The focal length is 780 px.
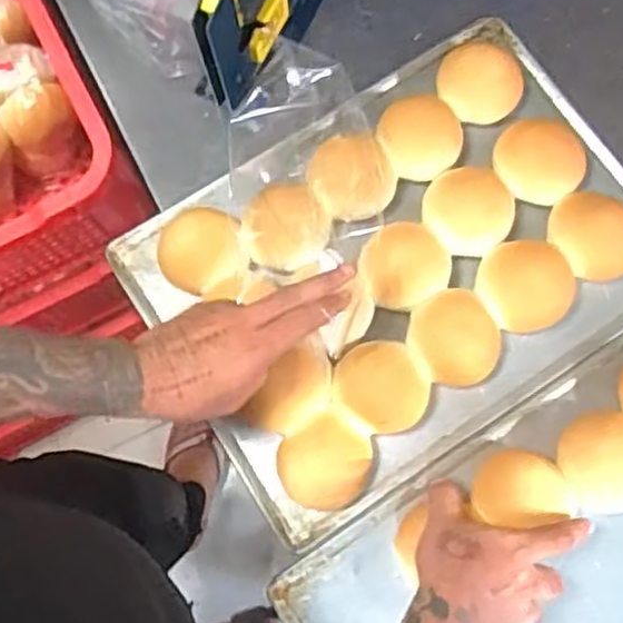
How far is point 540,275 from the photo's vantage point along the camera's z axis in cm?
66.9

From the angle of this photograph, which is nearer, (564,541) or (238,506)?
(564,541)

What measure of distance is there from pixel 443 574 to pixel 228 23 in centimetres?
48.1

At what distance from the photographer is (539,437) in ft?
2.214

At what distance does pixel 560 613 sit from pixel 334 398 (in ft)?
0.855

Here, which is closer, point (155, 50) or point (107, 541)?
point (107, 541)

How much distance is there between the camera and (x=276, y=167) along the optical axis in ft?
2.499

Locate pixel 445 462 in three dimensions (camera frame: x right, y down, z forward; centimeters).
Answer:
(11.6, 13.1, 67.5)

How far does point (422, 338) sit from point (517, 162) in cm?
19.3

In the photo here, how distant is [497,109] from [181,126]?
30.9 cm

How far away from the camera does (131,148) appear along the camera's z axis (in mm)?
792

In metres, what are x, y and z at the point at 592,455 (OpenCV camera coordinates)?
(0.231, 0.118, 0.634)

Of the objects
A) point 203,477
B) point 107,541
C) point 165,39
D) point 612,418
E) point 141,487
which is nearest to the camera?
point 107,541

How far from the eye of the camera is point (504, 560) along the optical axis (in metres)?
0.549

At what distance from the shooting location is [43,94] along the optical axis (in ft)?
2.771

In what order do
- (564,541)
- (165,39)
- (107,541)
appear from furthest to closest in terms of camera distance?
1. (165,39)
2. (564,541)
3. (107,541)

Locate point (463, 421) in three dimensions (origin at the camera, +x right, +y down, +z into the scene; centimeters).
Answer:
(13.4, 9.7, 68.5)

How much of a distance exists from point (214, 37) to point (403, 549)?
46.1 cm

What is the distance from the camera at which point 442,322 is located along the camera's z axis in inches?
26.26

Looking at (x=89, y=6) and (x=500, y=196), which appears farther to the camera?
(x=89, y=6)

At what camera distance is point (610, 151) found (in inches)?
29.39

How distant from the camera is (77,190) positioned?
0.762m

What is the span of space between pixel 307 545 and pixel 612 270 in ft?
1.193
